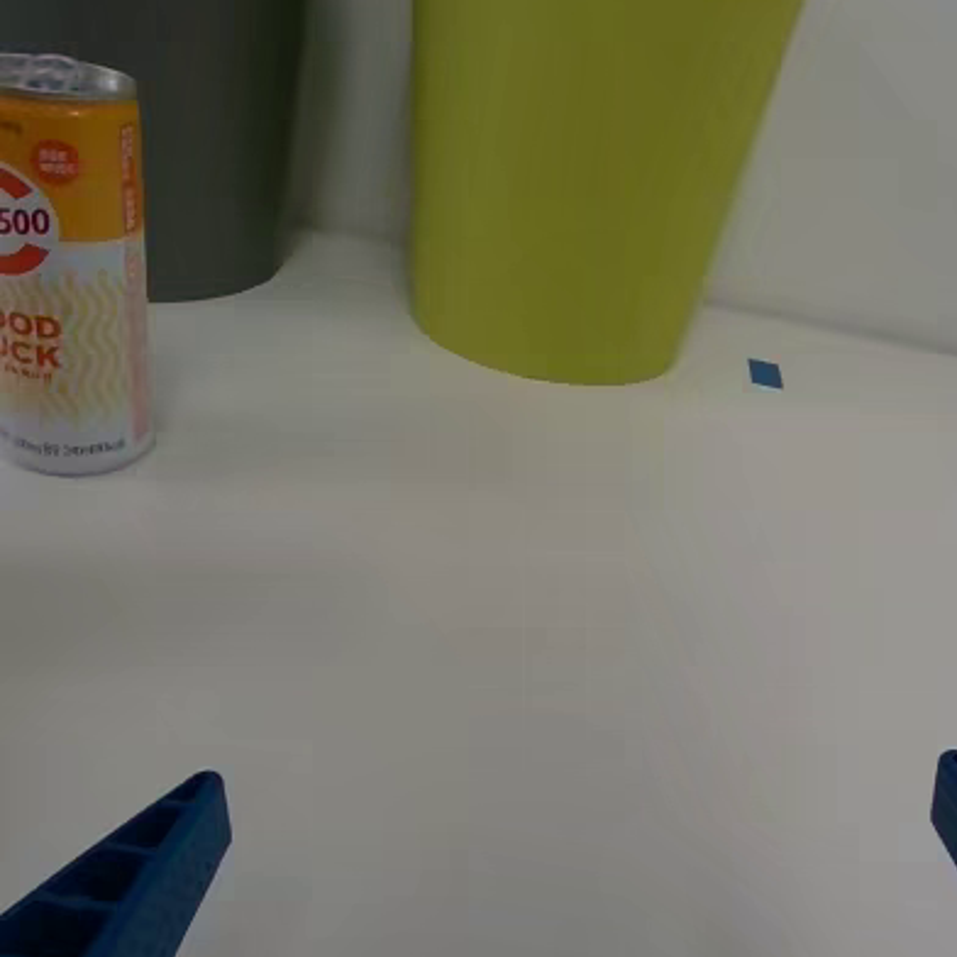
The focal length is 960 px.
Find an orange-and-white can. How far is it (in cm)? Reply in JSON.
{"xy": [67, 267], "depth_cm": 30.4}
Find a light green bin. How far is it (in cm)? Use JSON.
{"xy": [599, 108], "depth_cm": 41.8}
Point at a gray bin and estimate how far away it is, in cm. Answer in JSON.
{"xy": [152, 23], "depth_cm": 41.5}
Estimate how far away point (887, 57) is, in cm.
56.6
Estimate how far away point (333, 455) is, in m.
0.397
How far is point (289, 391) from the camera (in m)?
0.435
